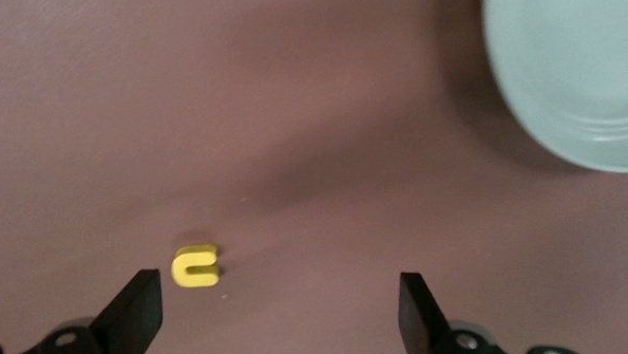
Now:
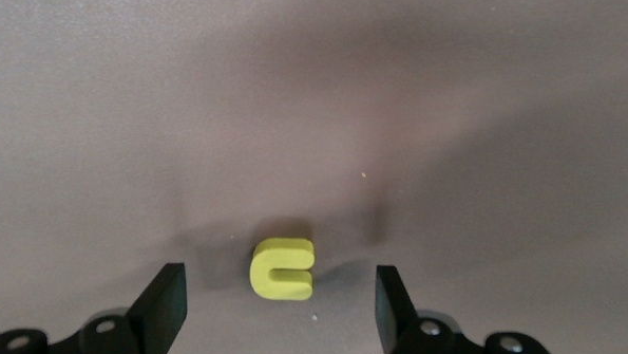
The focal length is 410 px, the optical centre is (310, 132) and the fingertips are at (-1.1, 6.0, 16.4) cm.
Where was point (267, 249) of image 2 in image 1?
[183, 254]
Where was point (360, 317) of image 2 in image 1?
[260, 292]
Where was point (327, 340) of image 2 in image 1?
[236, 309]
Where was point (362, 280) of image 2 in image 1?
[257, 267]
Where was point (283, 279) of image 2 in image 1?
[196, 273]
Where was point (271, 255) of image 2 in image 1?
[186, 257]
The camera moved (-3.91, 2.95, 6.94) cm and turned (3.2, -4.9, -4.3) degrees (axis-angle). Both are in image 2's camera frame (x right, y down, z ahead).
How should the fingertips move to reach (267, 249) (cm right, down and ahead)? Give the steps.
Same point in image 1: (183, 254)
Lens distortion: small
Corrected for the turn = (183, 254) rotated by (-3.2, 4.9, 4.3) degrees = (209, 268)
Shift in x = 209 - 267 = -58 px
Pixels from centre = 209 - 310 = -101 px
Depth = (focal length * move right - pixels from centre * move ahead) / shift = (410 * (-3.91) - (-101) * 6.94) / (-58) = (-1603.1 - (-700.94)) / (-58) = -902.16 / (-58) = 15.6 cm
Right of the camera = (x - centre x) * depth / focal length = (267 - 310) * 15.6 / 410 = -1.6 cm
Down from the camera = (y - centre y) * depth / focal length = (249 - 132) * 15.6 / 410 = 4.5 cm
From the fingertips = (right, down, depth) - fingertips = (-1.6, 4.5, 15.6) - (-1.1, 6.0, 16.4) = (-0.5, -1.5, -0.8) cm
Between the fingers? maybe
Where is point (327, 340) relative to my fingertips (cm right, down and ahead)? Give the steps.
Same point in image 1: (236, 309)
Lens distortion: small
Corrected for the turn = (236, 309) rotated by (-3.2, 4.9, 4.3) degrees = (256, 329)
Shift in x = 256 - 327 = -71 px
Pixels from centre = 256 - 310 = -54 px
Depth = (focal length * move right - pixels from centre * move ahead) / shift = (410 * (-3.91) - (-54) * 6.94) / (-71) = (-1603.1 - (-374.76)) / (-71) = -1228.34 / (-71) = 17.3 cm
Right of the camera = (x - centre x) * depth / focal length = (327 - 310) * 17.3 / 410 = 0.7 cm
Down from the camera = (y - centre y) * depth / focal length = (340 - 132) * 17.3 / 410 = 8.8 cm
From the fingertips = (right, down, depth) - fingertips = (0.7, 8.8, 17.3) - (-1.1, 6.0, 16.4) = (1.8, 2.8, 0.9) cm
Between the fingers? no
